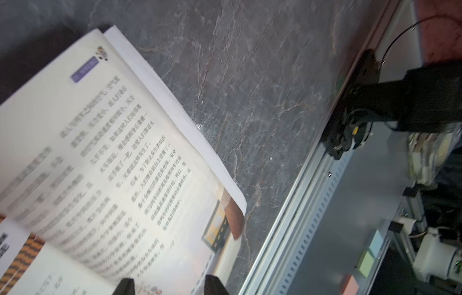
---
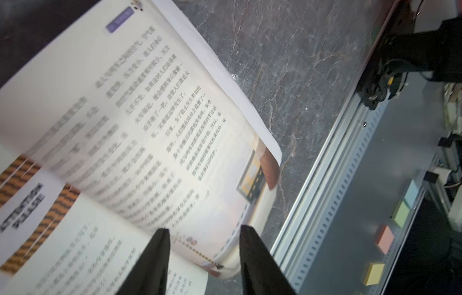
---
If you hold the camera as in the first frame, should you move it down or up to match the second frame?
down
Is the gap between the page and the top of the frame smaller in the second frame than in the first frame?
yes
